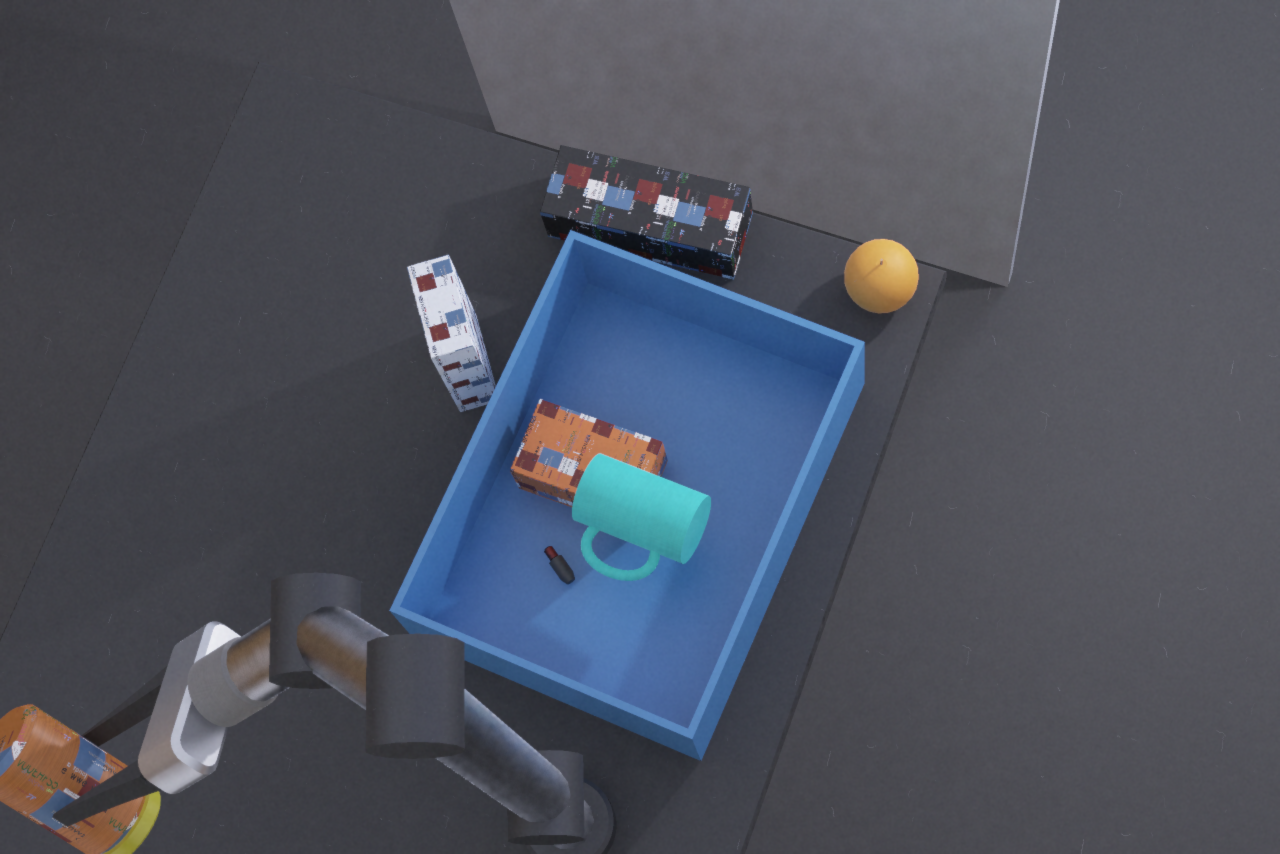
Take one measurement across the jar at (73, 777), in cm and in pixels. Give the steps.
Physical span: about 7.3 cm
Opposite edges: (42, 826), (94, 745)
Span in the image = sqrt((94 - 42)^2 + (826 - 745)^2) = 96 px
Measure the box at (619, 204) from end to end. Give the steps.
Physical span: about 20.0 cm
Opposite edges: (547, 188), (746, 234)
Span in the image = sqrt((746 - 547)^2 + (234 - 188)^2) = 204 px
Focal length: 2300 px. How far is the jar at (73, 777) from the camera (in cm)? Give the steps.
Depth = focal length * physical span / span in the image = 2300 * 7.3 / 96 = 174.9 cm
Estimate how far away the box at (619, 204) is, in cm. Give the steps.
Depth = focal length * physical span / span in the image = 2300 * 20.0 / 204 = 225.5 cm
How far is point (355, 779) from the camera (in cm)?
216.3
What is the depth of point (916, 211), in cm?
305.7
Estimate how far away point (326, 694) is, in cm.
219.1
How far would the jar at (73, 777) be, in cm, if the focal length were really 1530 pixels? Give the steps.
Depth = focal length * physical span / span in the image = 1530 * 7.3 / 96 = 116.3 cm
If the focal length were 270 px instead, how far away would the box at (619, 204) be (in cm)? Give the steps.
Depth = focal length * physical span / span in the image = 270 * 20.0 / 204 = 26.5 cm
